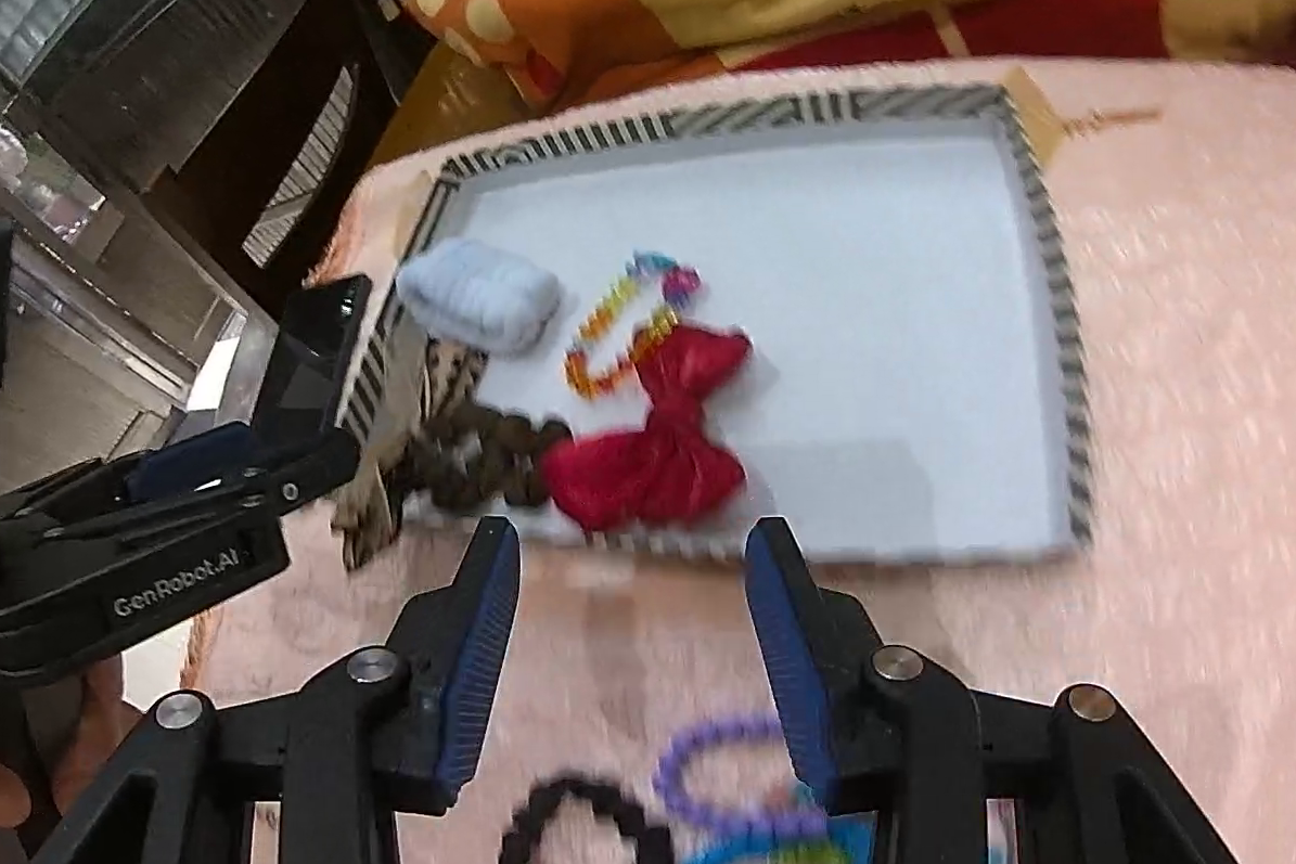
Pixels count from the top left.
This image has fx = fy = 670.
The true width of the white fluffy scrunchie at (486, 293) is 0.054 m.
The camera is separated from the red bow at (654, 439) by 0.266 m.
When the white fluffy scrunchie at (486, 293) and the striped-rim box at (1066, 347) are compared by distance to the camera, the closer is the striped-rim box.
